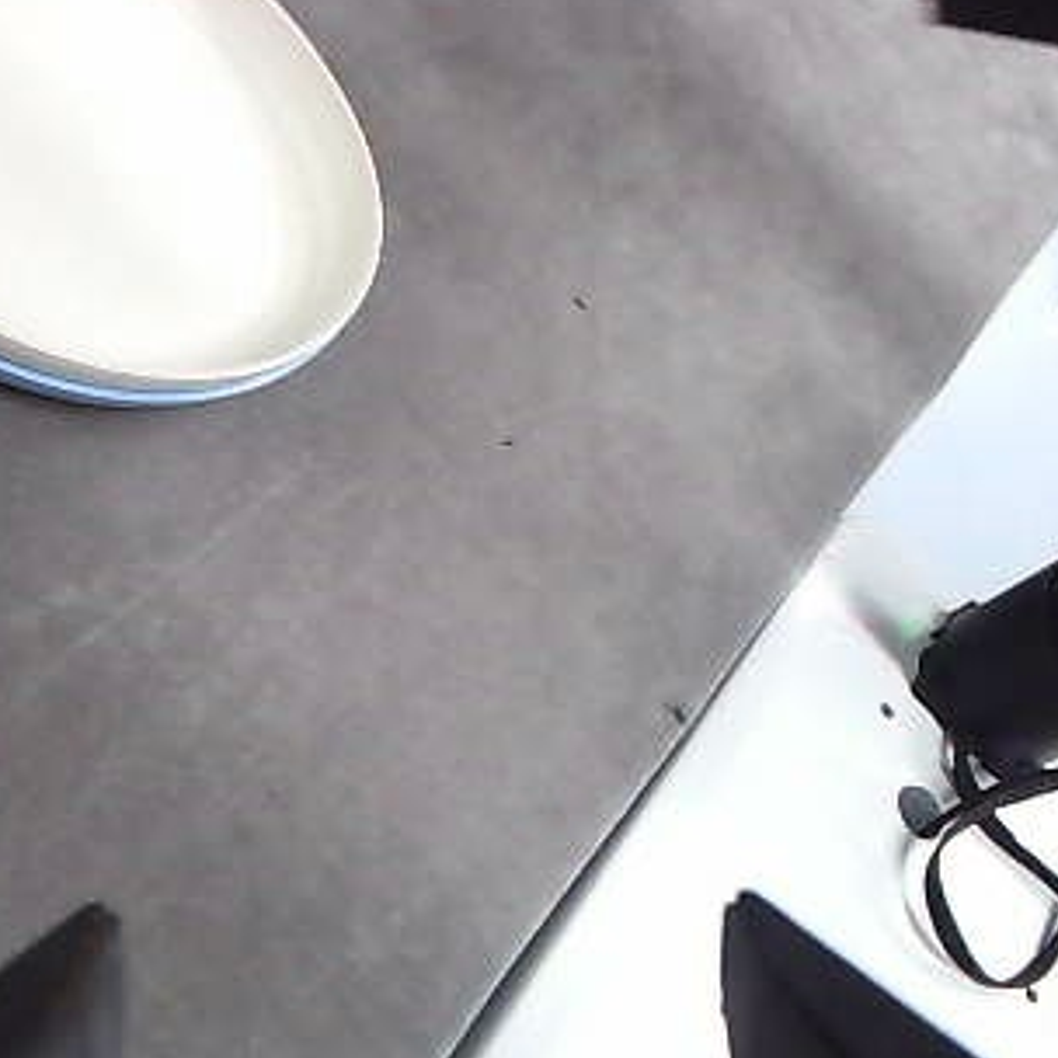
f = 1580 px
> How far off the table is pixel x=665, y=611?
Relative to the table, the height of pixel x=665, y=611 is 0 mm.
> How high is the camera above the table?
The camera is 367 mm above the table.
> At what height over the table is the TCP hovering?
The fingertips are 263 mm off the table.
